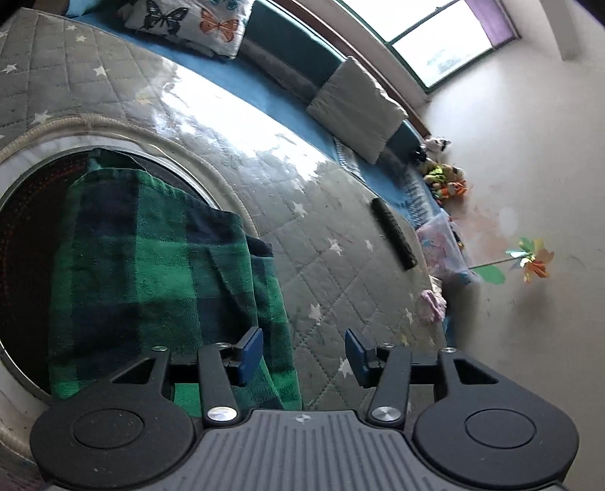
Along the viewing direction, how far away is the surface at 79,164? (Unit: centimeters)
Approx. 17.6 cm
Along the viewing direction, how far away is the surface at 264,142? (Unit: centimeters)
Approx. 39.0 cm
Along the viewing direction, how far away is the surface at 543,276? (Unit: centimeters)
Approx. 108.4 cm
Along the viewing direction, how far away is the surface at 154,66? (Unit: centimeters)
Approx. 29.1 cm
